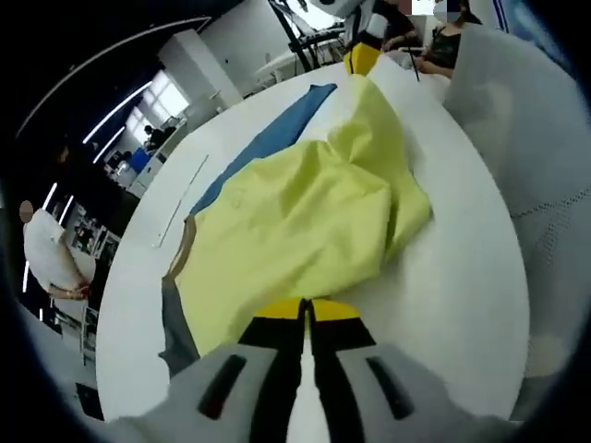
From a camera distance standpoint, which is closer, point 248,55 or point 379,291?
point 379,291

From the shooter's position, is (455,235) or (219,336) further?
(219,336)

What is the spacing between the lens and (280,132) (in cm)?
35.5

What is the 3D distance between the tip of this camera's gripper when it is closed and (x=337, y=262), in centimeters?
3.9

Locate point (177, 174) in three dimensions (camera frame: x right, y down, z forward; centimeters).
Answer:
(-43.1, -14.3, 55.3)

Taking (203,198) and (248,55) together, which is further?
(248,55)

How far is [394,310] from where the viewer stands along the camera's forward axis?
123 millimetres

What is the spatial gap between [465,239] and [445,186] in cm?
5.9

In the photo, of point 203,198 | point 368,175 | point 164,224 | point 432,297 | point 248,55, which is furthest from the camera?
point 248,55

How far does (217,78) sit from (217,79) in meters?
0.024

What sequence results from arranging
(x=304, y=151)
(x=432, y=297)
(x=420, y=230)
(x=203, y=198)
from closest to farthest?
(x=432, y=297), (x=420, y=230), (x=304, y=151), (x=203, y=198)

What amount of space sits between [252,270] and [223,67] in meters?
5.293

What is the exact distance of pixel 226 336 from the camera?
0.516ft

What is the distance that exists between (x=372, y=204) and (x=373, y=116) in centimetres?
7.6

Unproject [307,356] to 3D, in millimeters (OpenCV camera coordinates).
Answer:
(2, 111, 126)

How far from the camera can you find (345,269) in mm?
139

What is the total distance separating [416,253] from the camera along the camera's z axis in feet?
0.455

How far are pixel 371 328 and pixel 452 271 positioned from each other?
78 mm

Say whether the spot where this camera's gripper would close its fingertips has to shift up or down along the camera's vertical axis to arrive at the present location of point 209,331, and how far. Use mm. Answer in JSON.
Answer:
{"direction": "down", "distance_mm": 77}

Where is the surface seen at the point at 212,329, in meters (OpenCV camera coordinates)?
(-0.099, 0.123, 0.169)

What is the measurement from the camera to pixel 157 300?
247 millimetres

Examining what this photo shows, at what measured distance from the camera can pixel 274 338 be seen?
69mm

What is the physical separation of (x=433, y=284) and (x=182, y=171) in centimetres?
69.2

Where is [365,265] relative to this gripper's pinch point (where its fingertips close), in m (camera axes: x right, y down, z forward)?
(0.047, -0.015, 0.011)

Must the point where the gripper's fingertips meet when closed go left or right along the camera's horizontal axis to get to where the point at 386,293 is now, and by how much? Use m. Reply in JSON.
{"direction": "right", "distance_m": 0.066}

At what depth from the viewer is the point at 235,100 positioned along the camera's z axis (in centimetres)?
363.7

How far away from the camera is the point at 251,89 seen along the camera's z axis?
158.53 inches
